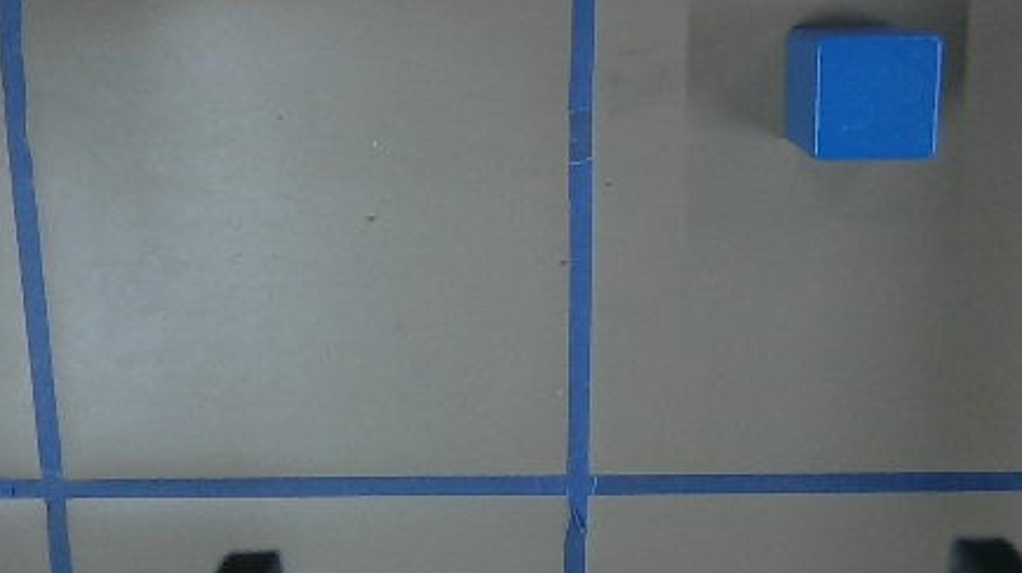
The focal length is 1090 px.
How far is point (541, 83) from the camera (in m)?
0.474
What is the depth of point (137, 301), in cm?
49.2
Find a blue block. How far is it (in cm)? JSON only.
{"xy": [861, 83], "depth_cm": 42.5}
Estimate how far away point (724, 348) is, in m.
0.499
